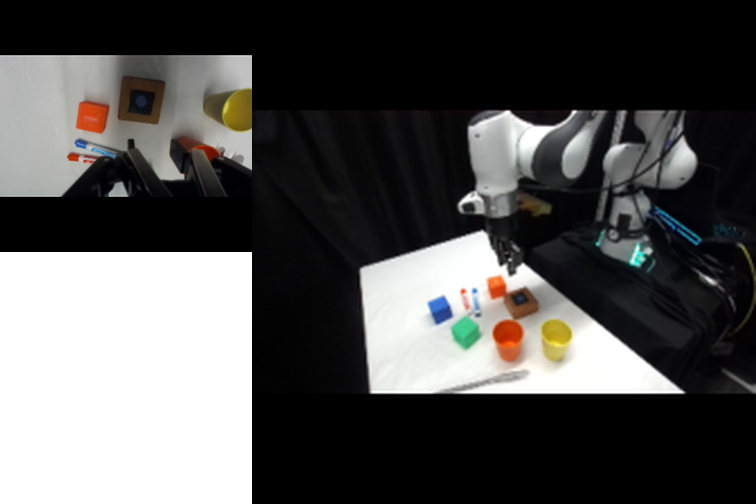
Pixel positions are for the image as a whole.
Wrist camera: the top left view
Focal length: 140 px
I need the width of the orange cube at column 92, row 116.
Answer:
approx. 5.7 cm
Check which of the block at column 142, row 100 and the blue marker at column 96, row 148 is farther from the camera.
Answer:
the blue marker
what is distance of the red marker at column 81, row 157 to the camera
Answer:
approx. 34.4 cm
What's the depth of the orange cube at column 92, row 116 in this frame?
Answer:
approx. 28.1 cm
